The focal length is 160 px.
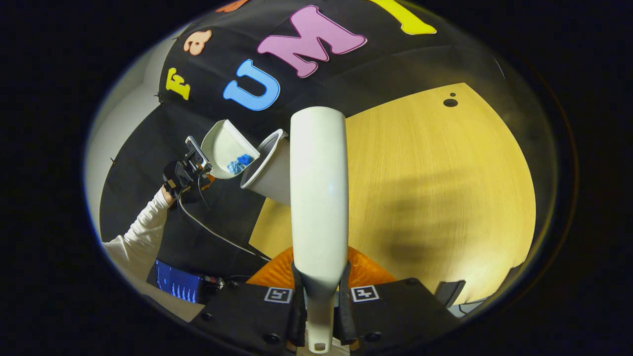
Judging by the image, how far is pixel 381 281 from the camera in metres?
0.072

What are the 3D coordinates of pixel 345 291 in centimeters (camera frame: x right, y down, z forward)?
(1.6, 6.9, 6.6)

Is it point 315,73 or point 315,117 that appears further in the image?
point 315,73

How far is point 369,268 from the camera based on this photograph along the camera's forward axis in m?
0.088

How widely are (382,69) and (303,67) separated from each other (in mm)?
368

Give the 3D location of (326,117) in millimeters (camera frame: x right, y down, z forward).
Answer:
(6, -46, 92)

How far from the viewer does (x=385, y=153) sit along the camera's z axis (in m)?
0.464

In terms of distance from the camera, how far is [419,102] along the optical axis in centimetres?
45.7

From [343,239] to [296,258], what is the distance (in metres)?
0.035

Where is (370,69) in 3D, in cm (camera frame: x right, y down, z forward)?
(23.4, -56.5, 49.9)

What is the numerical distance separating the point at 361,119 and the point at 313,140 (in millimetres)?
734

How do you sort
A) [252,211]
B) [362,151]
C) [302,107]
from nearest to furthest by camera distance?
[362,151]
[302,107]
[252,211]

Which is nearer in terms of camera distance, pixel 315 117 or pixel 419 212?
pixel 315 117

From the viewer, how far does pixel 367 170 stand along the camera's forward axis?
1.591 feet

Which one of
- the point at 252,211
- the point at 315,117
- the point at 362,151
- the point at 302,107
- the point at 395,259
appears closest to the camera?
the point at 315,117

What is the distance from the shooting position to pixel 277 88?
2.267ft

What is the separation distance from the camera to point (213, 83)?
0.620 m

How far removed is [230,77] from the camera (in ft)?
1.980

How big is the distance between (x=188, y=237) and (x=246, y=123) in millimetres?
997

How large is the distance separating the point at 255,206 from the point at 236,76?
107.1cm

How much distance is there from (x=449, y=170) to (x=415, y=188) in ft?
0.326

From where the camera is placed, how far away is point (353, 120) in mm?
766

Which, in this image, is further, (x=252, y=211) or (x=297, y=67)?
(x=252, y=211)
